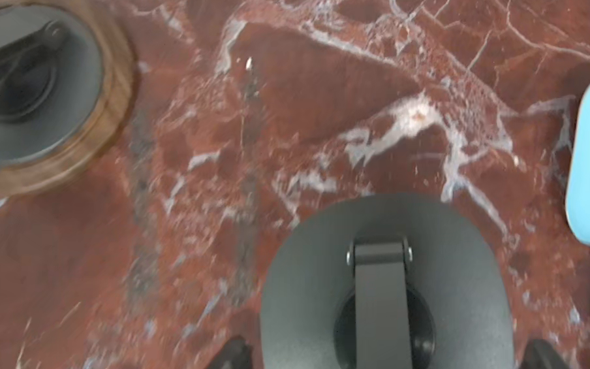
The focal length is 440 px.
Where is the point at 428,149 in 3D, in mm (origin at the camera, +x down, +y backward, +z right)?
(-16, -211, 66)

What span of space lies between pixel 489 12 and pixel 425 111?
6.8 centimetres

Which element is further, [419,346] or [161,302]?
[161,302]

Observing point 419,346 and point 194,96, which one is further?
point 194,96

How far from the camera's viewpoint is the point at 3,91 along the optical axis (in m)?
0.21

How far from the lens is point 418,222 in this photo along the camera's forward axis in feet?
0.50

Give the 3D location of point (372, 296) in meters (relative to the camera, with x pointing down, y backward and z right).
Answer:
(0.031, -0.138, 0.024)

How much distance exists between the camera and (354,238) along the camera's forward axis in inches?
6.09

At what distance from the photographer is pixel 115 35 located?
0.22 metres

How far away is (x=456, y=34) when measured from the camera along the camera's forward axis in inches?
8.60

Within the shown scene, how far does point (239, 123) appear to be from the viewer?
220 millimetres

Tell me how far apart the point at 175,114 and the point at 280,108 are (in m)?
0.05

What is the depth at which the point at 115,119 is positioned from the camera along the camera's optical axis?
21.9 cm

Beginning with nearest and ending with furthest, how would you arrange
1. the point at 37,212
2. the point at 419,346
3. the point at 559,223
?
the point at 419,346
the point at 559,223
the point at 37,212

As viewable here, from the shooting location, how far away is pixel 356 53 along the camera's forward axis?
0.726 feet

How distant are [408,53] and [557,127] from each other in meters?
0.09

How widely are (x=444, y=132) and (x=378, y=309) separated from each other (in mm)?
107

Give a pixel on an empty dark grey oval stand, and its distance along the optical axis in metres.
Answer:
[299,323], 0.156 metres
